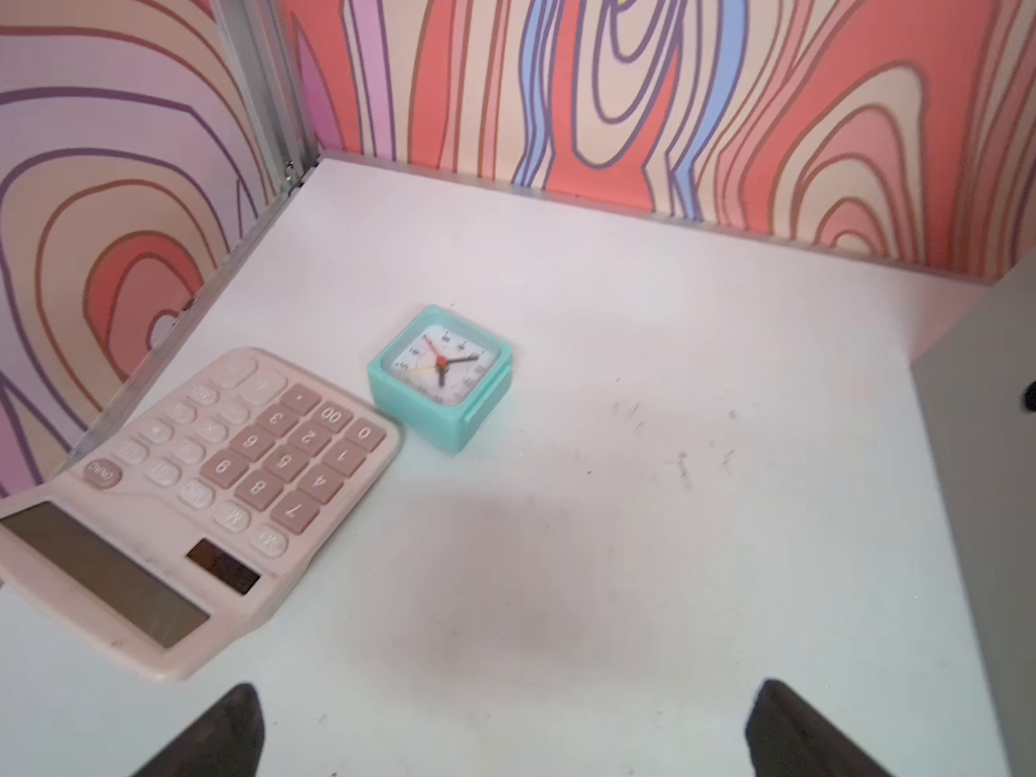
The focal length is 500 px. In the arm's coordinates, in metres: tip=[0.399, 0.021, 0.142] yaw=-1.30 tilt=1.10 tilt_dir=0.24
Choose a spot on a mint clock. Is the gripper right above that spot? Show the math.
Mint clock: at (442, 373)
Where the gripper would land: (479, 775)
Error right in the picture ~ -0.024 m
Error up in the picture ~ 0.171 m
Picture right, in the arm's axes = (cos(yaw), sin(yaw)) = (cos(-1.30), sin(-1.30)) = (0.267, -0.964)
Picture up, in the arm's axes = (-sin(yaw), cos(yaw)) = (0.964, 0.267)
Move = error right * picture right + error up * picture up = -0.024 * (0.267, -0.964) + 0.171 * (0.964, 0.267) = (0.158, 0.069) m
New position = tip + move = (0.399, 0.021) + (0.158, 0.069) = (0.557, 0.090) m
Length of the move = sqrt(0.158**2 + 0.069**2) = 0.172 m
Lined up (within 0.02 m)? 0.172 >= 0.02, so no
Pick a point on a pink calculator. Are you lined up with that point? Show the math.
Pink calculator: at (163, 544)
Where the gripper would land: (479, 775)
Error right in the picture ~ -0.138 m
Error up in the picture ~ 0.077 m
Picture right, in the arm's axes = (cos(yaw), sin(yaw)) = (cos(-1.30), sin(-1.30)) = (0.267, -0.964)
Picture up, in the arm's axes = (-sin(yaw), cos(yaw)) = (0.964, 0.267)
Move = error right * picture right + error up * picture up = -0.138 * (0.267, -0.964) + 0.077 * (0.964, 0.267) = (0.037, 0.154) m
New position = tip + move = (0.399, 0.021) + (0.037, 0.154) = (0.436, 0.175) m
Length of the move = sqrt(0.037**2 + 0.154**2) = 0.158 m
Lined up (within 0.02 m)? 0.158 >= 0.02, so no
